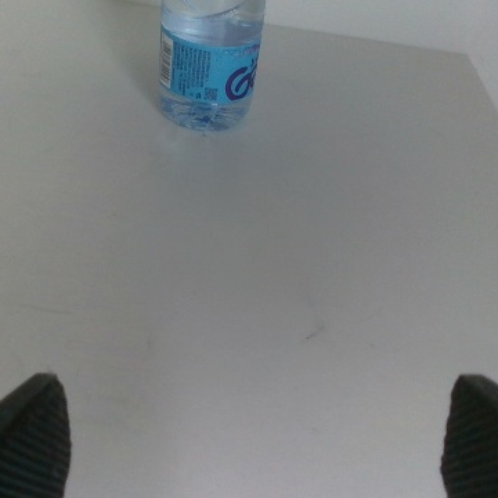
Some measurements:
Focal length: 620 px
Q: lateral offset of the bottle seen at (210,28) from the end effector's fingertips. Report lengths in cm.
1.7 cm to the left, approximately.
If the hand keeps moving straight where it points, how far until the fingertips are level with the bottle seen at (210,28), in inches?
Around 11.8 in to go.
